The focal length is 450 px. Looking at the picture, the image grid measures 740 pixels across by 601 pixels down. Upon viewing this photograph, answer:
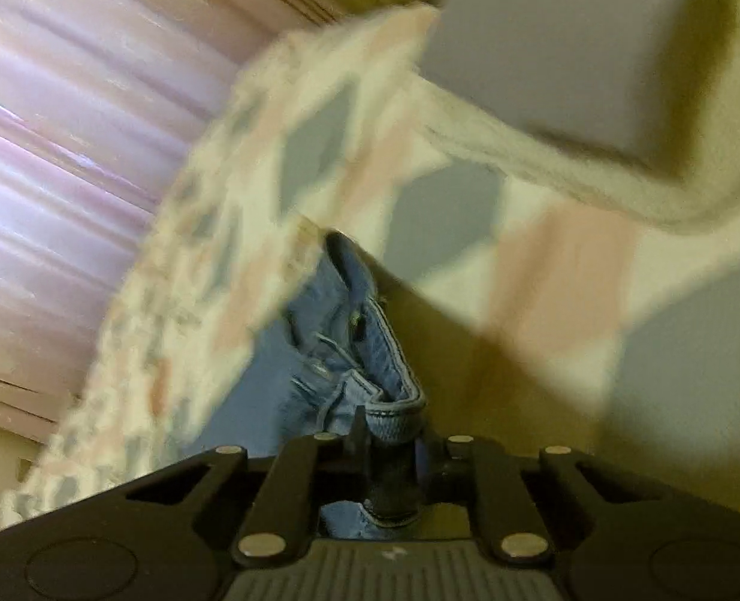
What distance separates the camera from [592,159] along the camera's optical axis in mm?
238

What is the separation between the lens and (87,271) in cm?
172.1

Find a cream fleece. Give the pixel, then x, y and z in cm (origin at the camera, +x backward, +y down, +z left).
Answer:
(703, 191), at (-18.9, -6.1, -18.1)

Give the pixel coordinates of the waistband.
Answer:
[397, 413]

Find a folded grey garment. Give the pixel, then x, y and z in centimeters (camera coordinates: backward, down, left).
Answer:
(571, 47), at (-20.8, -14.7, -11.3)

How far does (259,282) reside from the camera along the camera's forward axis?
23.16 inches

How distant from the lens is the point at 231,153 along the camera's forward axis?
0.97m

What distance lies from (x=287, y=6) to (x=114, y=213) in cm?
116.0

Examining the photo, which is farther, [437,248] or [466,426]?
[437,248]

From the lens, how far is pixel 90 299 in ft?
5.83

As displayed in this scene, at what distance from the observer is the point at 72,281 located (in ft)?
5.57

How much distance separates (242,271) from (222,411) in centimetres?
21.7

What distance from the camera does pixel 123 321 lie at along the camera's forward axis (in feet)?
3.75

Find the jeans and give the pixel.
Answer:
(307, 359)

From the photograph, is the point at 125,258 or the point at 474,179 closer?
the point at 474,179

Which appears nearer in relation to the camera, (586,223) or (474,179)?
(586,223)

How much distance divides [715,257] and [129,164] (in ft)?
6.44

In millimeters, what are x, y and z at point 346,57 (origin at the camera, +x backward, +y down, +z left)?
(-576, -349, 38)

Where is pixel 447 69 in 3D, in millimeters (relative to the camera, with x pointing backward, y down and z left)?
(-286, -166, -54)

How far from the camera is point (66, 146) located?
4.751 ft

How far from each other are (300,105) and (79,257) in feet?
5.26
